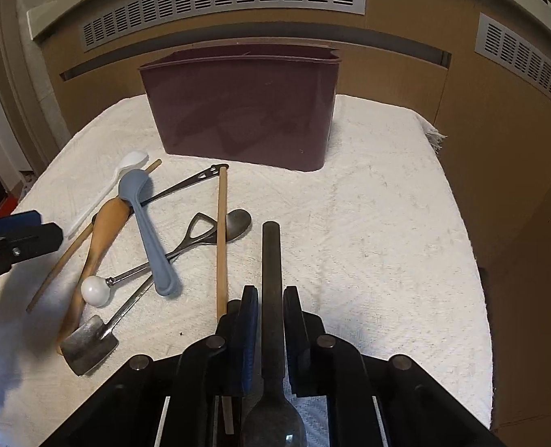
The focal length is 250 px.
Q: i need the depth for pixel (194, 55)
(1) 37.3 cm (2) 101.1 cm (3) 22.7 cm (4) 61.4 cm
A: 3
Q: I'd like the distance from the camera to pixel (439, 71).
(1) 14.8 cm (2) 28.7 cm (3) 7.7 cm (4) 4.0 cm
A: 2
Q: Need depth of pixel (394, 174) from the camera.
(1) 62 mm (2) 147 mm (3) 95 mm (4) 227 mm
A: 4
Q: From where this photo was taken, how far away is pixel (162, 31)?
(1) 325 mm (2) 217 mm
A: 1
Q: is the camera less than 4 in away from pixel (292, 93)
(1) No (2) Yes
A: 1
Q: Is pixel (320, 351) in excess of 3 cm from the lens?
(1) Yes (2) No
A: 1
